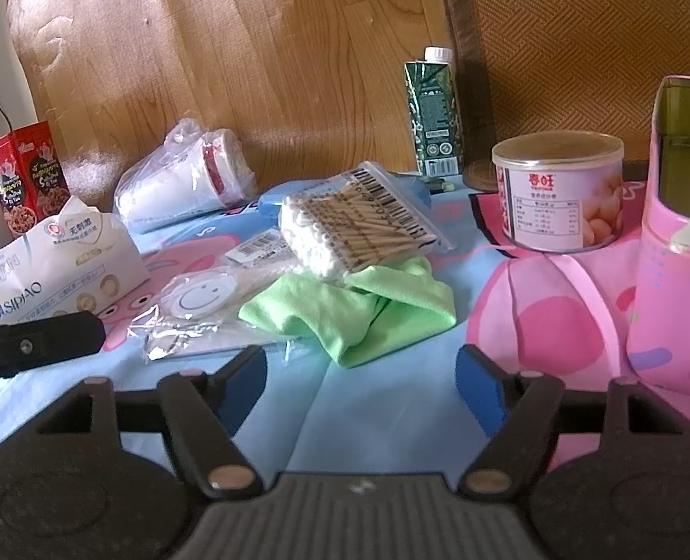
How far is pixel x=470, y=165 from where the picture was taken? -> 42.7 cm
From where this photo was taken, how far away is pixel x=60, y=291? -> 28.7 cm
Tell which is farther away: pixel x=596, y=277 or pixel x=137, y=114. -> pixel x=137, y=114
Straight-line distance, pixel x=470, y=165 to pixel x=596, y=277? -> 25.6 cm
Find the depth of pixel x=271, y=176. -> 57.2 cm
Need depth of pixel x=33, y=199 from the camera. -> 49.7 cm
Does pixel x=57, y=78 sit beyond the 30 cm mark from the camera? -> yes
